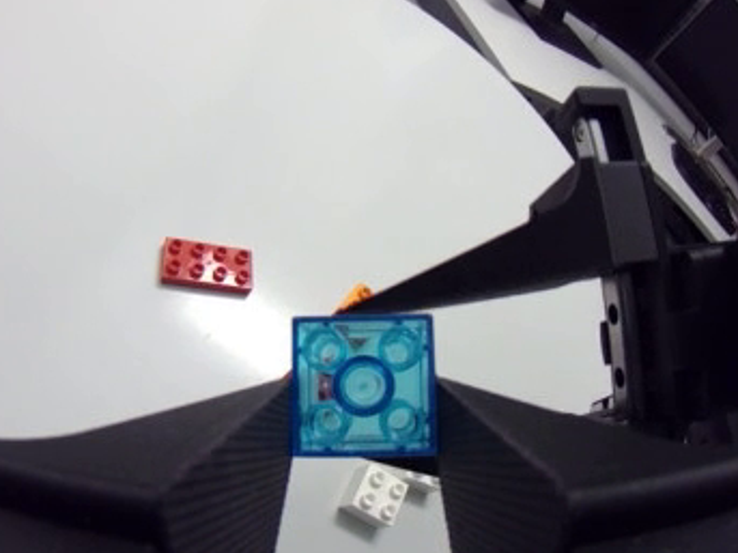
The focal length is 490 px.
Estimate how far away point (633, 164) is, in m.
0.119
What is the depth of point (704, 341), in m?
0.106
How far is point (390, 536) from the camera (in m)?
0.287
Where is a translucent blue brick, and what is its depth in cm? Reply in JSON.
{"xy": [362, 353], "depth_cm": 10.3}
